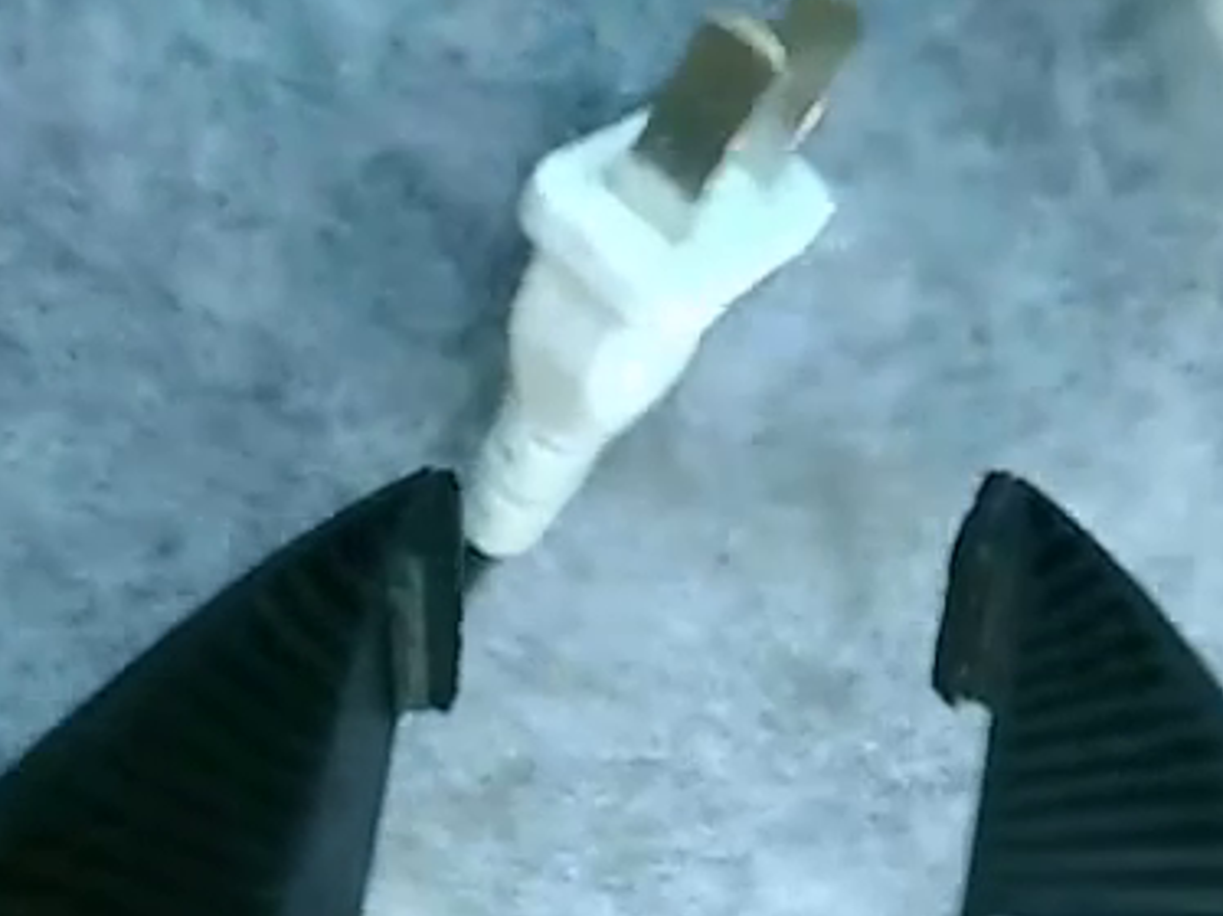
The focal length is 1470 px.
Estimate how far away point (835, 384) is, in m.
0.120
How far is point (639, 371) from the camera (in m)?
0.107
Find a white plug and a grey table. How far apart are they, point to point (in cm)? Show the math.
White plug: at (658, 260), depth ~ 10.0 cm
Grey table: at (86, 224), depth ~ 11.9 cm
Difference across the image ~ 4.5 cm
Depth difference = 11.9 - 10.0 = 1.9 cm
Distance = sqrt(difference across the image**2 + depth difference**2) = sqrt(4.5**2 + 1.9**2) = 4.9 cm
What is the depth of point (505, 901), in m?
0.162
